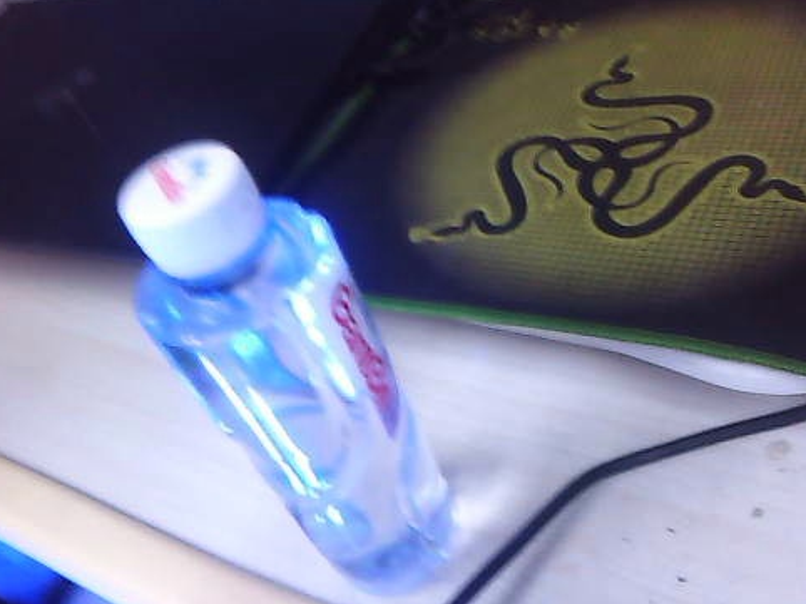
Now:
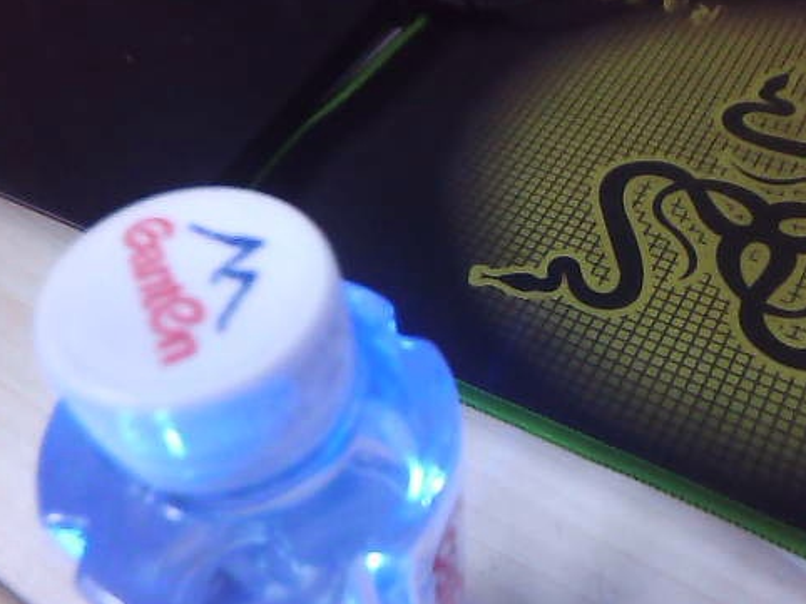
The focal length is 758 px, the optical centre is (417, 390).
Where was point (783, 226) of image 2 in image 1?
[623, 153]
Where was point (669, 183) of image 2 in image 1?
[544, 147]
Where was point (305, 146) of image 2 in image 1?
[295, 185]
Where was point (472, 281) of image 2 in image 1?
[412, 239]
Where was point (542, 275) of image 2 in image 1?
[458, 224]
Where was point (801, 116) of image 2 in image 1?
[637, 79]
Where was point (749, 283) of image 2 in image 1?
[599, 194]
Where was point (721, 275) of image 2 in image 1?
[580, 194]
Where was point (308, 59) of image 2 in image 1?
[286, 128]
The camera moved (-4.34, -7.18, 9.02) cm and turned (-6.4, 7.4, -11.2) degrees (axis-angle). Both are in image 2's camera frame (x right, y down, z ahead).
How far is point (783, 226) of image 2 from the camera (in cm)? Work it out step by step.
Same point in image 1: (623, 153)
Lens distortion: small
Without the rotation = (623, 153) rotated by (6.4, -7.4, 11.2) degrees = (578, 102)
Disparity in x = 578 − 783 = -205 px
Pixels from centre = 578 − 417 = 161 px
Depth = (focal length × move right − pixels from centre × move ahead) / disparity = (758 × (-4.34) − 161 × 9.02) / (-205) = (-3289.72 − 1452.22) / (-205) = -4741.94 / (-205) = 23.1 cm
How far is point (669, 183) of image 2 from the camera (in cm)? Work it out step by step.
Same point in image 1: (544, 147)
Lens distortion: small
Without the rotation = (544, 147) rotated by (6.4, -7.4, 11.2) degrees = (503, 76)
Disparity in x = 503 − 669 = -166 px
Pixels from centre = 503 − 417 = 86 px
Depth = (focal length × move right − pixels from centre × move ahead) / disparity = (758 × (-4.34) − 86 × 9.02) / (-166) = (-3289.72 − 775.72) / (-166) = -4065.44 / (-166) = 24.5 cm
